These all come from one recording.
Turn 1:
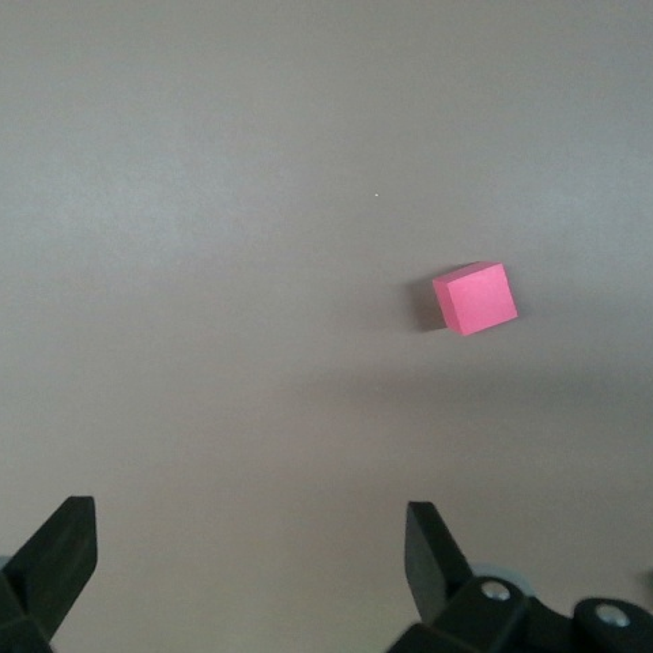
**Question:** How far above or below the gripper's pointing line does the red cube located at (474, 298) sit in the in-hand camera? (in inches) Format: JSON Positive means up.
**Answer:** {"up_in": 2.5}

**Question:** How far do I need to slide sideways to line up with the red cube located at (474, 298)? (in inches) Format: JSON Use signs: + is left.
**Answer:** {"left_in": -8.1}

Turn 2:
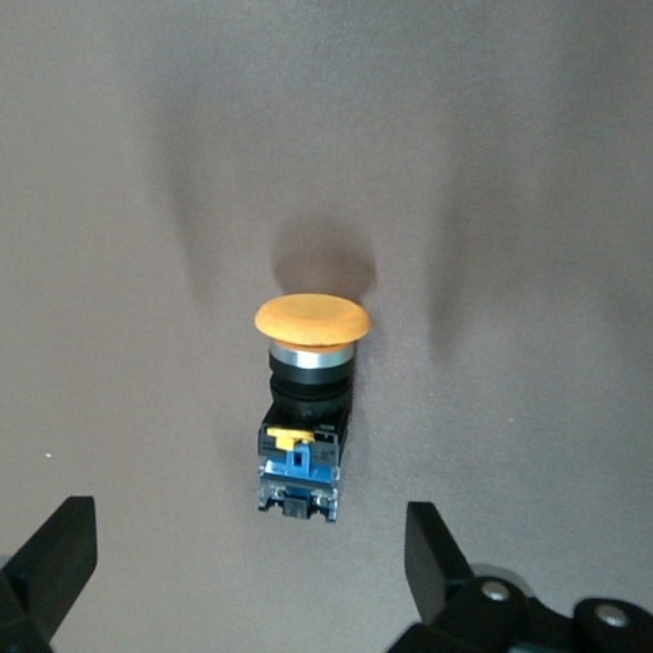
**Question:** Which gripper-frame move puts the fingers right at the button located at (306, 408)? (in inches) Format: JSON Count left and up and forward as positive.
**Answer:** {"left_in": -0.7, "up_in": 1.4, "forward_in": 0.6}

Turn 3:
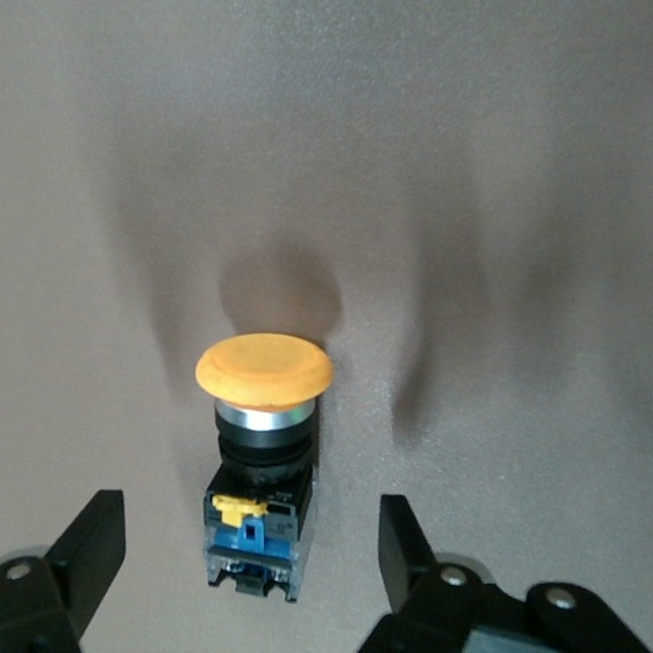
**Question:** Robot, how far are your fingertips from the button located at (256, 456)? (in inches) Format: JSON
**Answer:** {"value_in": 1.4}

